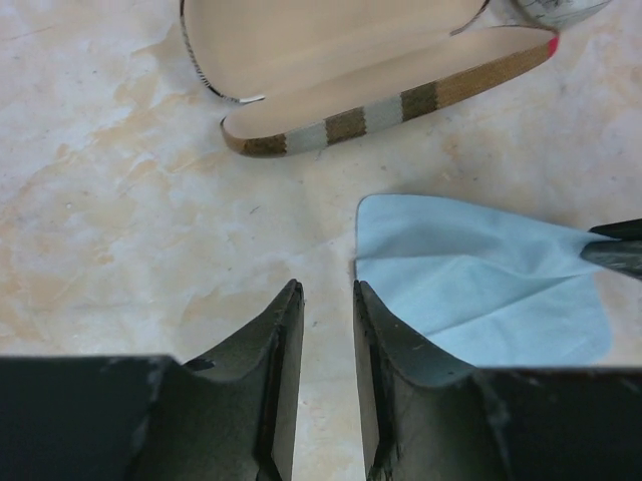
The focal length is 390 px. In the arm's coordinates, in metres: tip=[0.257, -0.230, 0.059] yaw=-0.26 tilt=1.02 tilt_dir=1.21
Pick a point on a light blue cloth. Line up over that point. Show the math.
Light blue cloth: pixel (496, 285)
Going straight down, the gripper lands at: (314, 293)
Error right in the picture ~ 0.099 m
Error up in the picture ~ 0.005 m
Picture right, in the arm's axes = (cos(yaw), sin(yaw)) = (cos(-0.26), sin(-0.26)) = (0.966, -0.257)
Picture up, in the arm's axes = (-sin(yaw), cos(yaw)) = (0.257, 0.966)
Move = error right * picture right + error up * picture up = 0.099 * (0.966, -0.257) + 0.005 * (0.257, 0.966) = (0.097, -0.021) m
New position = tip + move = (0.257, -0.230) + (0.097, -0.021) = (0.354, -0.251) m
Length of the move = sqrt(0.097**2 + (-0.021)**2) = 0.099 m
Lined up already (within 0.02 m)? 0.099 >= 0.02, so no
